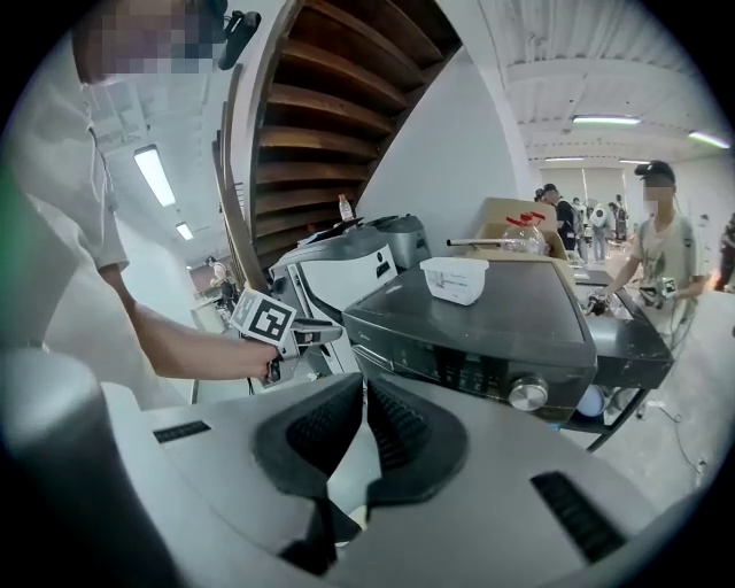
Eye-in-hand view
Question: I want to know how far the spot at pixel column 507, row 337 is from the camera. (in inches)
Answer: I'd estimate 9.9 inches.

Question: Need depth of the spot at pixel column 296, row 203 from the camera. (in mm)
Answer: Depth: 1451 millimetres.

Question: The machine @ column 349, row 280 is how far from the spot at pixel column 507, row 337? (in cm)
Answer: Roughly 60.8 centimetres.

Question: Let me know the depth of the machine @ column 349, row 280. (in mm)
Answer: The camera is 749 millimetres from the machine @ column 349, row 280.

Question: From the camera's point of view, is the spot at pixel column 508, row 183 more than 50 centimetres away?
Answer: yes

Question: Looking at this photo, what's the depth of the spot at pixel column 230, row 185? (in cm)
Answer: Somewhere near 117.8 centimetres.

